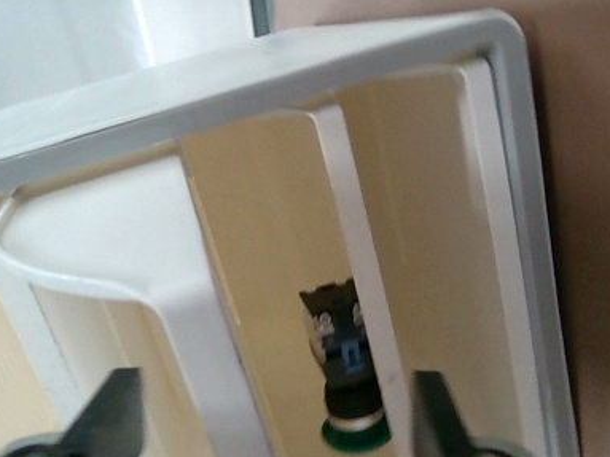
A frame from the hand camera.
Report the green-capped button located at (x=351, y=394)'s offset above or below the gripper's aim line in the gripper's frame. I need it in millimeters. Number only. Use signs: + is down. 50
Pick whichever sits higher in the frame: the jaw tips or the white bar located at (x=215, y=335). the white bar located at (x=215, y=335)
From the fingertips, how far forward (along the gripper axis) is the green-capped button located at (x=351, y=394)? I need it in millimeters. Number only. 127
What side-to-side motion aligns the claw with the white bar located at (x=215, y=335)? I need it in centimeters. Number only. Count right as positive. -1.8
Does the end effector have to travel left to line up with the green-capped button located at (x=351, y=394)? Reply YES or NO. NO
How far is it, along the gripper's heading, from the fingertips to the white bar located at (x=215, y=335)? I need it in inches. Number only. 0.6
